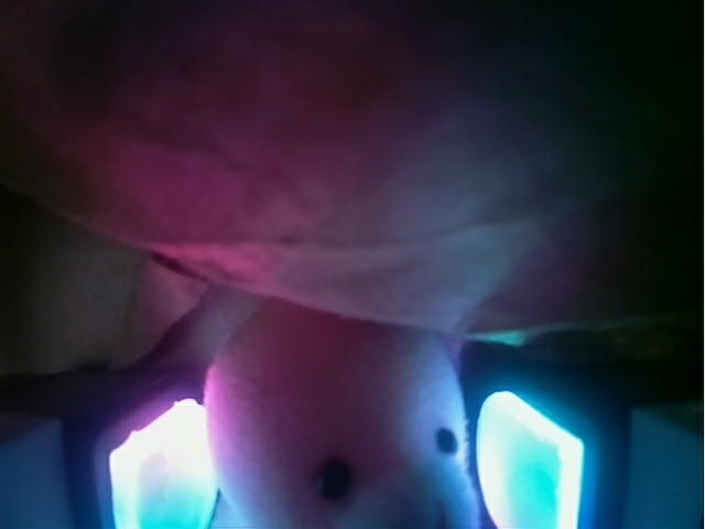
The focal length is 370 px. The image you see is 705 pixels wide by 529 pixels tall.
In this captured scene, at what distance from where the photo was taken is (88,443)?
0.045 metres

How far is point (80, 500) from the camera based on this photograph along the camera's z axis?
44 millimetres
